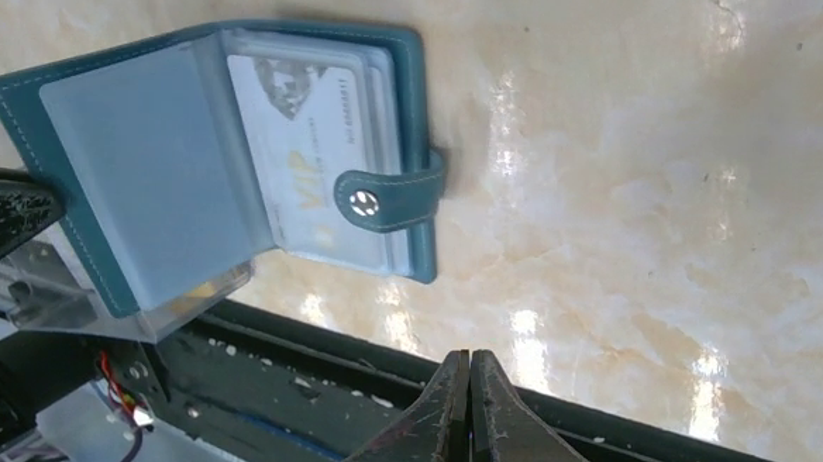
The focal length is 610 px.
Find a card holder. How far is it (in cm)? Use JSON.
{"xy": [120, 116], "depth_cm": 20.8}
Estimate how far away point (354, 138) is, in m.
0.216
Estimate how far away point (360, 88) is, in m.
0.204
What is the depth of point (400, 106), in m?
0.214
